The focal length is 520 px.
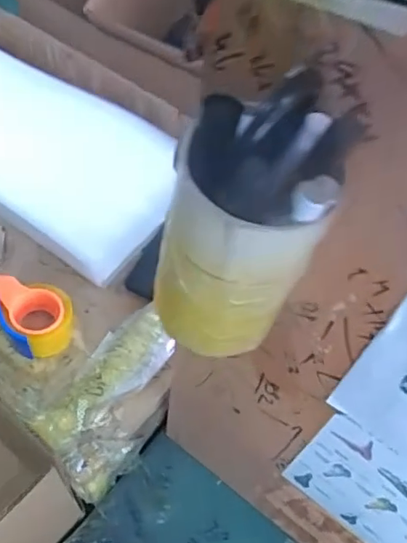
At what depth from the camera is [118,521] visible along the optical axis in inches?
27.42

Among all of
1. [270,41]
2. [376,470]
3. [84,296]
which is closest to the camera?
[270,41]

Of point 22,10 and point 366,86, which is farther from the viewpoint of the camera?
point 22,10

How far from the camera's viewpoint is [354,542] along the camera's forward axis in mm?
593

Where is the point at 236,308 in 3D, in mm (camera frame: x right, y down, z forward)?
(17, 22, 293)

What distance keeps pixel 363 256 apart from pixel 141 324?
49.6 centimetres

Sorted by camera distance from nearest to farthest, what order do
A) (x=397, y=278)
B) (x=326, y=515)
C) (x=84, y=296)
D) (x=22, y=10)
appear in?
(x=397, y=278)
(x=326, y=515)
(x=84, y=296)
(x=22, y=10)

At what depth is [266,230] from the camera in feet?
0.79

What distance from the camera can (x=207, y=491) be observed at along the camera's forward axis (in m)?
0.74

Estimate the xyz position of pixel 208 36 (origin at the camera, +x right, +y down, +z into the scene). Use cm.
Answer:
(0.0, -12.1, 29.0)

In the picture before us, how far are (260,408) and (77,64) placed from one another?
0.77 metres

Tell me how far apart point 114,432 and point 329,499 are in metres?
0.29

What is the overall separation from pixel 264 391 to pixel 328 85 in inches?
12.03

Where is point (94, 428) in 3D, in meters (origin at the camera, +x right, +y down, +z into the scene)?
(-0.150, 0.216, 0.683)

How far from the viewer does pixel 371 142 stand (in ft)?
0.90

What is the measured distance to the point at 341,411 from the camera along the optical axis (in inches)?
16.97

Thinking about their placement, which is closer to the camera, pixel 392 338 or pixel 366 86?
pixel 366 86

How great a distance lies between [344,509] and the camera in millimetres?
551

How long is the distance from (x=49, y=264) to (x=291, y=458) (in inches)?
19.93

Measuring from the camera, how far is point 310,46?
0.866ft

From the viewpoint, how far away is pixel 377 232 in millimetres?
299

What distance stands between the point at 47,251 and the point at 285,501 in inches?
21.02
